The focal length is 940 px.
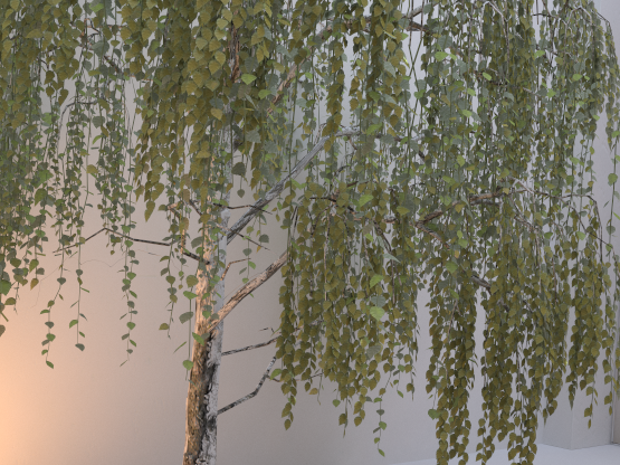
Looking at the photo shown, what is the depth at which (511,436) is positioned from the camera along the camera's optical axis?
7.11 feet

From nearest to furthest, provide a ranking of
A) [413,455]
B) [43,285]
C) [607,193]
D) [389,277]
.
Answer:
[389,277] < [43,285] < [413,455] < [607,193]

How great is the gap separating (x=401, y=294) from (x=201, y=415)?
93 cm

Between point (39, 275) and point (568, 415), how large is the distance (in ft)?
7.79

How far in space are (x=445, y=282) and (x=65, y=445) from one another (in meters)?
1.54

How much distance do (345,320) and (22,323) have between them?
1.36 meters

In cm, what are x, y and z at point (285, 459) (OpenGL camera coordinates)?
(-8, -85, -359)

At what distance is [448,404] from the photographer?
2.21 metres

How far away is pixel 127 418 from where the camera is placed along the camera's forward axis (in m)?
3.27

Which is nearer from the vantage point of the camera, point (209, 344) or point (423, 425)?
point (209, 344)

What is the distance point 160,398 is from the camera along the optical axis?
3331 mm

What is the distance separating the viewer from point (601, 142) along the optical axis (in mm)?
4263

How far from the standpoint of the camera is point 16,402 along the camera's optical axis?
10.2 ft

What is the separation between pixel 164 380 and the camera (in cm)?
334

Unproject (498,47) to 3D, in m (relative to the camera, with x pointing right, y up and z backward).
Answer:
(0.49, 0.50, -2.54)

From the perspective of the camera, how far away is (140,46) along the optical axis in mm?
1766

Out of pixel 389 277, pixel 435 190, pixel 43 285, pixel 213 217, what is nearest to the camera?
pixel 389 277

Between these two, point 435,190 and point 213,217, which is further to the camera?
point 213,217

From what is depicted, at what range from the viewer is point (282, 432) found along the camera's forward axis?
3.58m

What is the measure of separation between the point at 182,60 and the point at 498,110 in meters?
0.71

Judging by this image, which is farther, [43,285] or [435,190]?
[43,285]

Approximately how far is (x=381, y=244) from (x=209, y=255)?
1.05 metres

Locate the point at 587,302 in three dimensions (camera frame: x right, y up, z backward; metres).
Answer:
(0.64, -0.16, -2.12)
